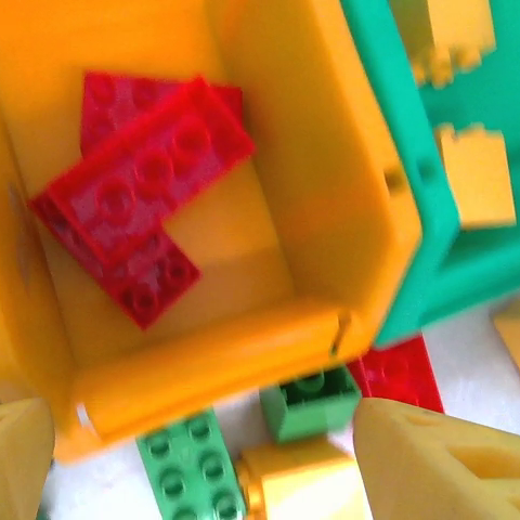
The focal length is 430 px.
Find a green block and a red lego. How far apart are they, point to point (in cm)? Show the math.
Green block: pixel (191, 473), depth ~ 16.1 cm
Red lego: pixel (398, 373), depth ~ 17.8 cm
Offset in the image plane ~ 9.3 cm
Depth offset = 17.8 - 16.1 = 1.7 cm
Straight-line distance = sqrt(offset in the image plane**2 + depth offset**2) = sqrt(9.3**2 + 1.7**2) = 9.5 cm
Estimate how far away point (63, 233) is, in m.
0.156
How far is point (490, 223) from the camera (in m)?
0.180
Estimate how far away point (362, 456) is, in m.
0.089
